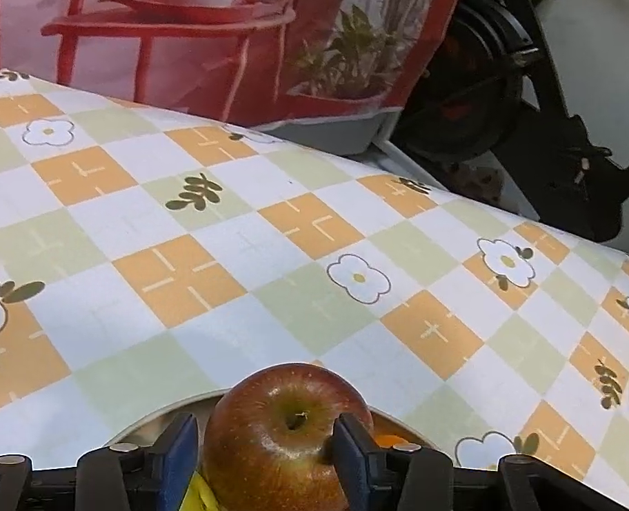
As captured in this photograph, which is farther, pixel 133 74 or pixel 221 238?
pixel 133 74

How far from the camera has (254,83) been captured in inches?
36.14

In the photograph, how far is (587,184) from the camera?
45.75 inches

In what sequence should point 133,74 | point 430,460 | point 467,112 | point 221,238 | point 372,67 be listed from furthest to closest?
point 467,112 > point 372,67 > point 133,74 > point 221,238 > point 430,460

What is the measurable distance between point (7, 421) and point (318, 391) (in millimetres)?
135

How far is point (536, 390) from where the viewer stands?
31.3cm

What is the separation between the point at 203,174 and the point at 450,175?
1255 mm

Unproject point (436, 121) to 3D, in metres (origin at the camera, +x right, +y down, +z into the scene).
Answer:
(0.347, -0.380, 1.405)

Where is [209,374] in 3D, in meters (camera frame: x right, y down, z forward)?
(-0.051, 0.058, 0.242)

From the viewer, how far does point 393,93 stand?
1.260 metres

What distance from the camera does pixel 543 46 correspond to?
1.144 meters

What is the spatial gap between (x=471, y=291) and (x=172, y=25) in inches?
23.64

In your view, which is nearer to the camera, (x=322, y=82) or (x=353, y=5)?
(x=353, y=5)

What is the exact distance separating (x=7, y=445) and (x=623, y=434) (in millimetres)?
384

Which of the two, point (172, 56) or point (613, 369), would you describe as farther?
point (172, 56)

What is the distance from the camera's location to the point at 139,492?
95 millimetres

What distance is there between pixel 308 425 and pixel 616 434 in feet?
0.879

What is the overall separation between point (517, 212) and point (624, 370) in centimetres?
111.3

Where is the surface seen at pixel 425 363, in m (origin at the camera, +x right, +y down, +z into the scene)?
(0.066, 0.063, 0.297)

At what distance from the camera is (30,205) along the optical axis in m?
0.284

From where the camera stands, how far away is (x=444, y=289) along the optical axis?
35.5 cm

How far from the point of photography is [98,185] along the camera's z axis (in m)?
0.316

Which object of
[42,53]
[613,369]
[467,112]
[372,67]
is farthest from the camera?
[467,112]
